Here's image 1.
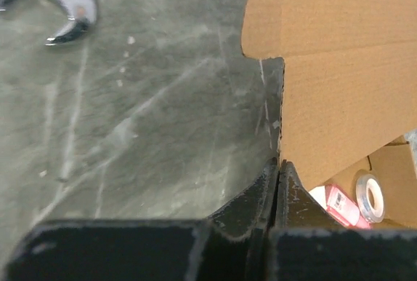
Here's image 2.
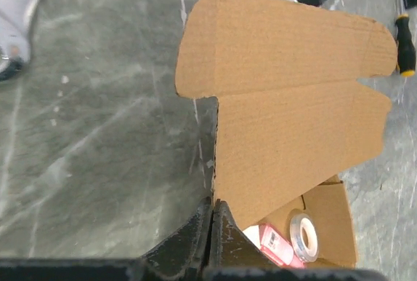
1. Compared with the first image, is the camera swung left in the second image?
no
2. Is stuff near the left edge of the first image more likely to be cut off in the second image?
yes
